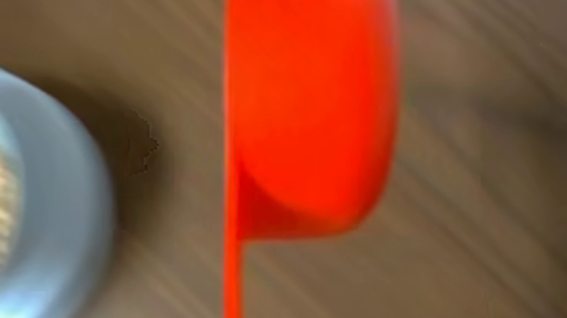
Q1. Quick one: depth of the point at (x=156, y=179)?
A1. 32.0 cm or so.

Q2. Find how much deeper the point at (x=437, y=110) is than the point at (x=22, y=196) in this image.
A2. Close to 9.8 cm.

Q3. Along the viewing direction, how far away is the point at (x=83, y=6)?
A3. Around 35.2 cm.

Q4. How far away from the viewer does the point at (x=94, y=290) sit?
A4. Depth: 30.1 cm.

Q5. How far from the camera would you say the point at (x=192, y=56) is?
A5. Close to 34.3 cm.

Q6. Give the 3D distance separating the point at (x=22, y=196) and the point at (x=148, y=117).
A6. That's roughly 10.6 cm.

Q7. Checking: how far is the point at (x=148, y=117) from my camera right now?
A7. The point at (x=148, y=117) sits about 33.1 cm away.

